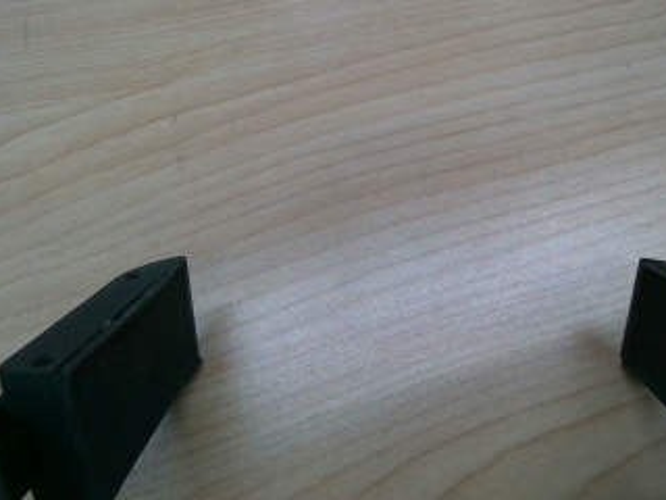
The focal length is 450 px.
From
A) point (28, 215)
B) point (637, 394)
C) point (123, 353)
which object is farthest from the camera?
point (28, 215)

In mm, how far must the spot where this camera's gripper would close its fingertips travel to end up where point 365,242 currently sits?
14

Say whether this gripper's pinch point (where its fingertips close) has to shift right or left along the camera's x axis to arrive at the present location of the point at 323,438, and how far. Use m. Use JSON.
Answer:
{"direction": "left", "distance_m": 0.020}

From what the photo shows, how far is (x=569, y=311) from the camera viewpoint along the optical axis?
0.327ft

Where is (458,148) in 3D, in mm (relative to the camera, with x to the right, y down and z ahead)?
(34, -27, 121)

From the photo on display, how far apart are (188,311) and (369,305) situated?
40 mm

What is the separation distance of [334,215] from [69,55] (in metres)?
0.10

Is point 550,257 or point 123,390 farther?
point 550,257

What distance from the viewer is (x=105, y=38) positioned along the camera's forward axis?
0.487 feet

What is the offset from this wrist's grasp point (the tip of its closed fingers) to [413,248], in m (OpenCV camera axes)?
(0.001, -0.008, -0.004)

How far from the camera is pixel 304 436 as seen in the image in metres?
0.09

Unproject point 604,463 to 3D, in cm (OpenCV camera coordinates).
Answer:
(5.5, 4.3, 8.6)

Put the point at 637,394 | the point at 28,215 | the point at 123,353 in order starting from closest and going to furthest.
1. the point at 123,353
2. the point at 637,394
3. the point at 28,215

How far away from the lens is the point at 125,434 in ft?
0.22

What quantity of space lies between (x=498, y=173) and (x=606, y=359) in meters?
0.05

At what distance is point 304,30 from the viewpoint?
0.475 ft

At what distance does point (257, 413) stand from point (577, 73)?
5.10 inches

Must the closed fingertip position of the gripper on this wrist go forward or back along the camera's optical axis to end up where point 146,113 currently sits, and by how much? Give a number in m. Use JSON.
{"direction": "forward", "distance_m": 0.021}

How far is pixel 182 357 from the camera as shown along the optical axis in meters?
0.08

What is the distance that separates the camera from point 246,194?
119mm

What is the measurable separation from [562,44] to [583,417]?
11.1 cm

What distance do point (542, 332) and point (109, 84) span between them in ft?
0.45

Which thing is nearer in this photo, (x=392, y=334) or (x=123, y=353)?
(x=123, y=353)

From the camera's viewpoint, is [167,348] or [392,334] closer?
[167,348]

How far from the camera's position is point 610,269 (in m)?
0.10

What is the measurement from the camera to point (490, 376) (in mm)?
95

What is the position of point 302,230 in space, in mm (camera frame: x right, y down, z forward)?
(-7, -5, 113)
